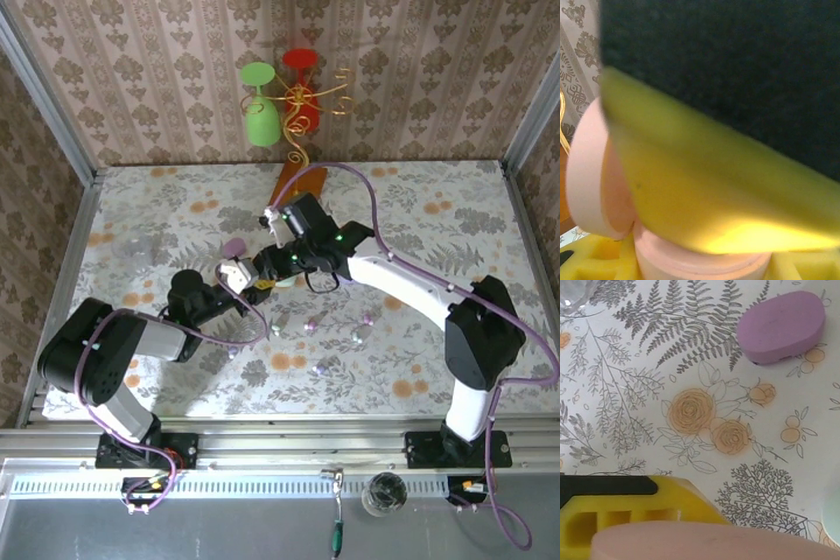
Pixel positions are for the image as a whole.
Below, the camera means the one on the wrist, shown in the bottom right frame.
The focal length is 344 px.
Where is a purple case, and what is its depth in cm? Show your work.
Location: (781, 325)
Opposite edges: (772, 298), (791, 357)
Span in the image = sqrt((791 - 772)^2 + (357 - 298)^2) = 62 px
Real span ≈ 4.4 cm
Distance = focal length * real span / span in the image = 344 * 4.4 / 62 = 24.4 cm
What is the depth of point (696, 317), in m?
0.296
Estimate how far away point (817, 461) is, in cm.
23.3
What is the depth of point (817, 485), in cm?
23.0
